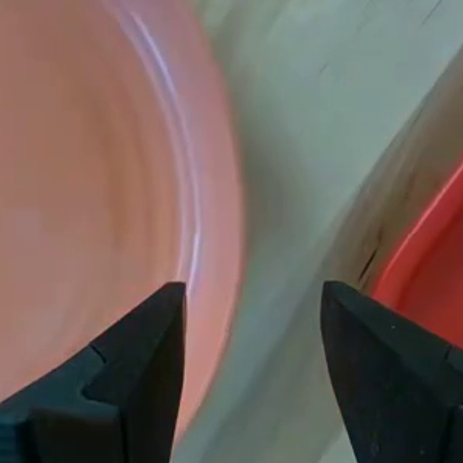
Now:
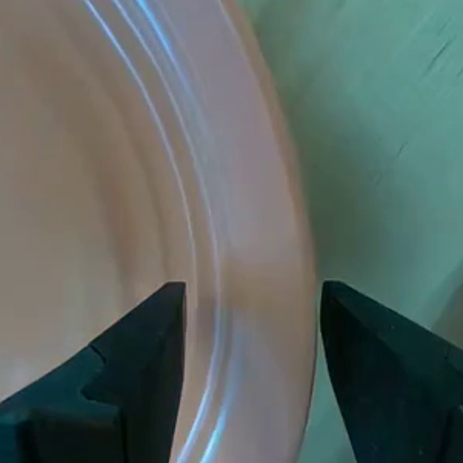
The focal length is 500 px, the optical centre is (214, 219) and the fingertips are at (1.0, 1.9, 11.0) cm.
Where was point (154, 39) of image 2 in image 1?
[149, 49]
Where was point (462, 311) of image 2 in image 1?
[345, 241]
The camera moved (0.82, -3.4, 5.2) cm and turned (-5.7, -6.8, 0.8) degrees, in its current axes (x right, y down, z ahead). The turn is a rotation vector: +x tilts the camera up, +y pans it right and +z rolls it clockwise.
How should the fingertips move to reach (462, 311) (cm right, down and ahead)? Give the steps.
In image 1: (345, 241)
Lens distortion: small
With the camera's turn undone = (345, 241) rotated by (5.7, 6.8, -0.8) degrees = (411, 189)
Parallax in y = 189 - 311 = -122 px
Pixels from centre = 189 - 219 = -30 px
Depth = (focal length * move down - pixels from centre * move ahead) / parallax = (500 * (-3.4) - (-30) * 5.2) / (-122) = (-1700 - (-156)) / (-122) = -1544 / (-122) = 12.7 cm
Right of the camera = (x - centre x) * depth / focal length = (462 - 214) * 12.7 / 500 = 6.3 cm
Down from the camera = (y - centre y) * depth / focal length = (311 - 219) * 12.7 / 500 = 2.3 cm
Offset = (right, down, depth) - fingertips = (6.3, 2.3, 12.7) - (1.0, 1.9, 11.0) = (5.3, 0.4, 1.7) cm
Between the fingers? no
